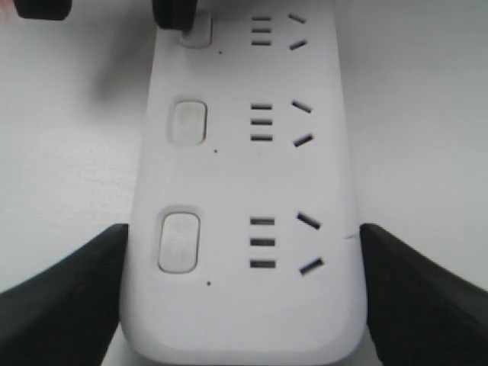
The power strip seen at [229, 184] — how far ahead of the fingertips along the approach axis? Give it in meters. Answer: 0.009
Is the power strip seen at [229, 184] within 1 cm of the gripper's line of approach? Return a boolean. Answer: False
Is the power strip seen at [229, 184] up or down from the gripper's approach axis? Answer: up
